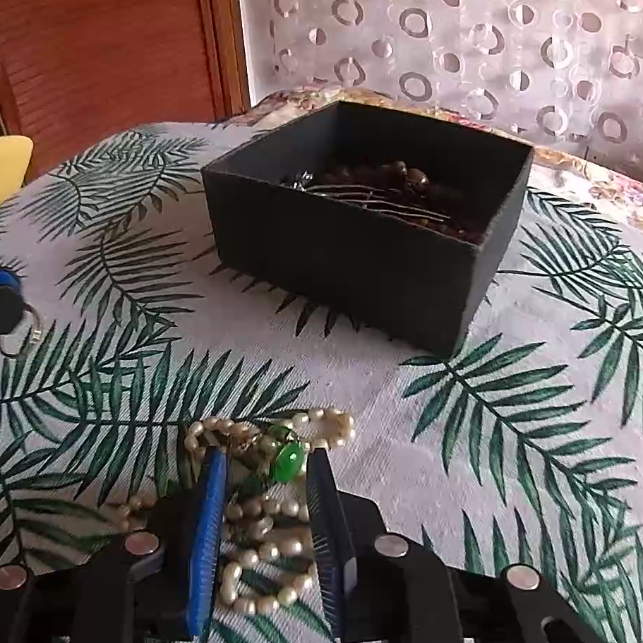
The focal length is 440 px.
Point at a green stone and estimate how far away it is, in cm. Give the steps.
Location: (289, 459)
Edges: (278, 482), (298, 442)
Size in pixels = sqrt((298 - 278)^2 + (482 - 442)^2) = 45 px
Physical size ≈ 1.4 cm
Distance = focal length * physical size / size in pixels = 440 * 1.4 / 45 = 13.7 cm
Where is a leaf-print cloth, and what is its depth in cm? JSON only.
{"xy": [619, 431], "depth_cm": 13.5}
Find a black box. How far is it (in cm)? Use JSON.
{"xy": [411, 281], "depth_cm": 15.4}
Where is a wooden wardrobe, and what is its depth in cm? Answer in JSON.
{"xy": [109, 7], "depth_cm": 75.0}
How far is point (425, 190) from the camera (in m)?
0.206
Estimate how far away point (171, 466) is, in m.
0.152
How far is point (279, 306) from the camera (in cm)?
20.3
